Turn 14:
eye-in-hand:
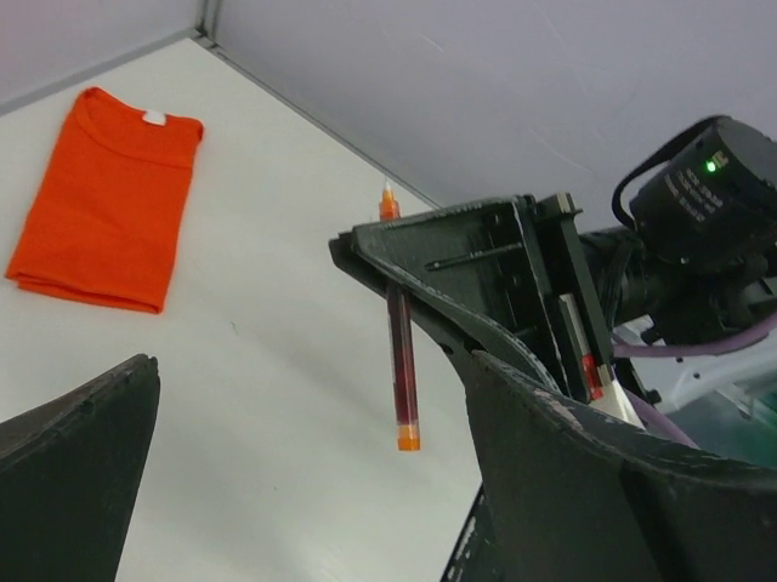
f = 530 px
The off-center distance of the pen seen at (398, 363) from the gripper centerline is 37 mm right.
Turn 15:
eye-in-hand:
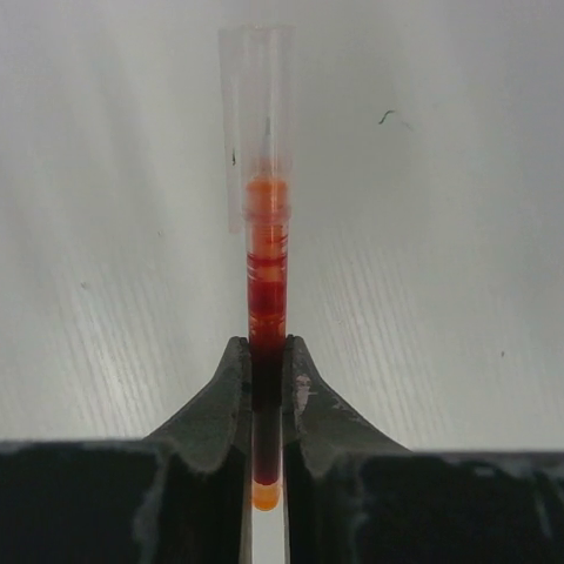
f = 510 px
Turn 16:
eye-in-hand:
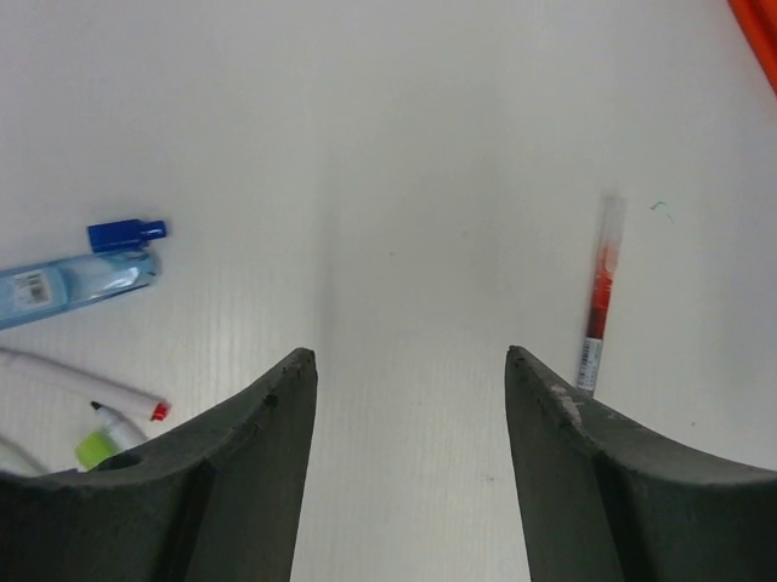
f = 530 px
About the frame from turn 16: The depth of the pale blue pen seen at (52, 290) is 239 mm.
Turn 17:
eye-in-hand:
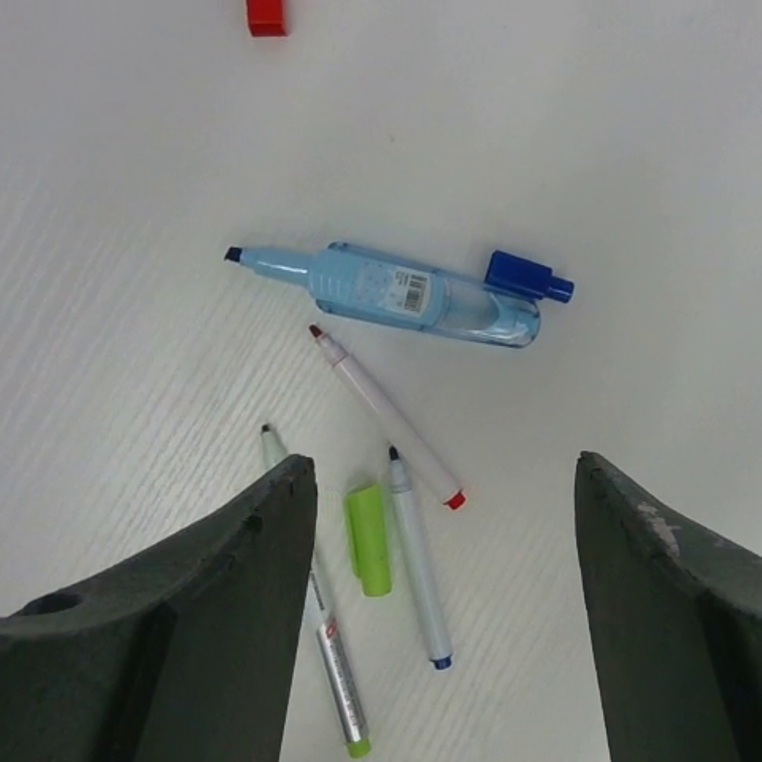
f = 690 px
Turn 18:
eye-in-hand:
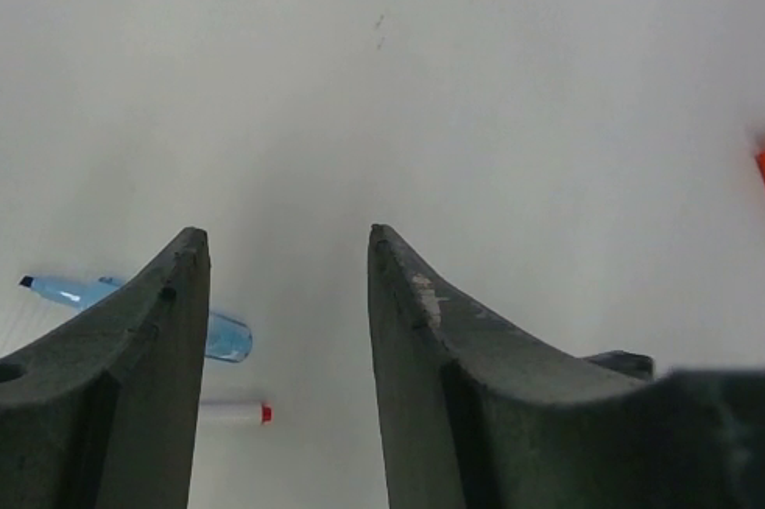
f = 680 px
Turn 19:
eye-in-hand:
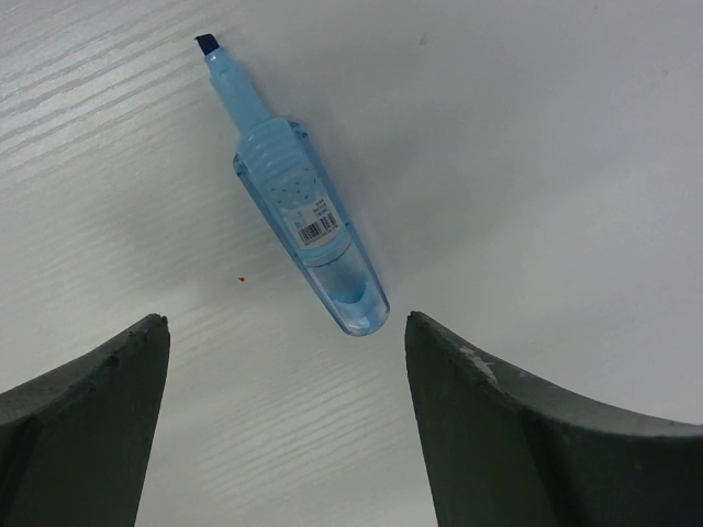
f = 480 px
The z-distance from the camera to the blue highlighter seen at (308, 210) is 157 mm.
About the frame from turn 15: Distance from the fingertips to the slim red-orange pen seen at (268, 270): 34 mm.
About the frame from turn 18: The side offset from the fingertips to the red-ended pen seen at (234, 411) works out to 29 mm left.
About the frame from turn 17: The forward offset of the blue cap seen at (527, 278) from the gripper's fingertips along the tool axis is 115 mm.
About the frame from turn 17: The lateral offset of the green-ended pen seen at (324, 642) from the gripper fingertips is 47 mm left.
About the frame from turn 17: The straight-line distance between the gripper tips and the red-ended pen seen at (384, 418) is 114 mm.
